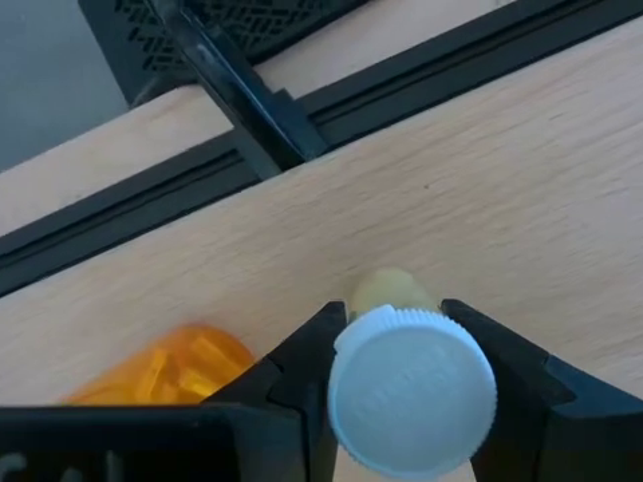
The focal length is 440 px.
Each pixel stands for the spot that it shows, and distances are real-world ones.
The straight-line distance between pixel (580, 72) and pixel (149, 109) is 6.2 inches.
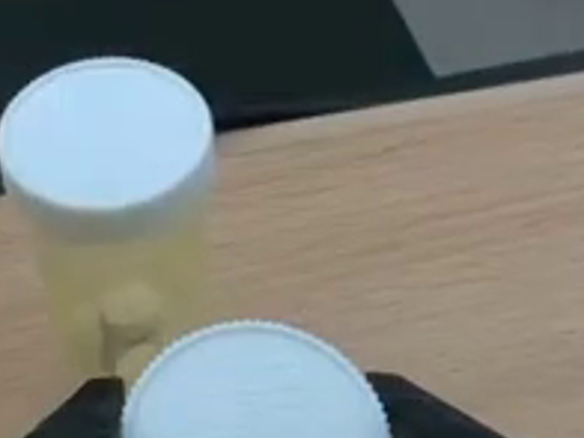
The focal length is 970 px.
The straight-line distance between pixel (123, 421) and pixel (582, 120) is 5.7 inches.
